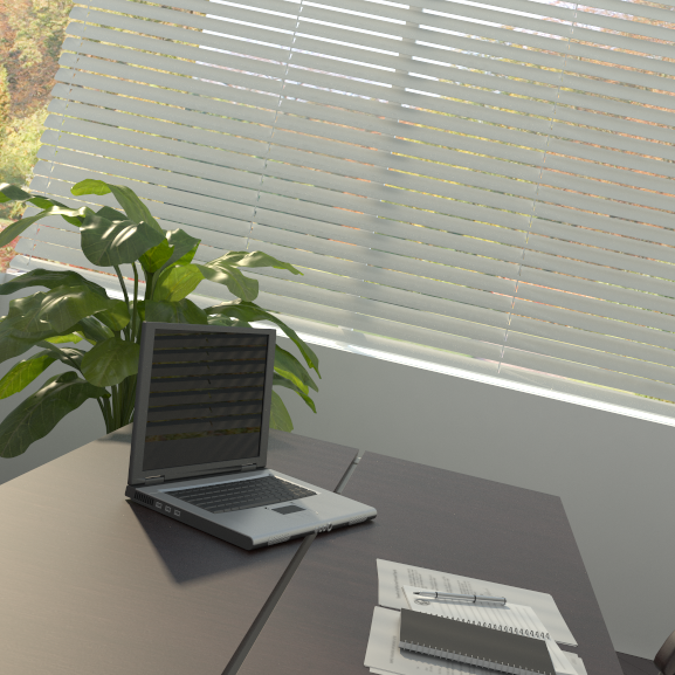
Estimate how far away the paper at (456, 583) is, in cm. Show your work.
Endpoints: (378, 580), (565, 621)
True span ≈ 29.2 cm
Span in the image = sqrt((565 - 378)^2 + (621 - 580)^2) = 191 px
Focal length ≈ 1040 px
Distance = focal length * true span / span in the image = 1040 * 29.2 / 191 = 159.0 cm
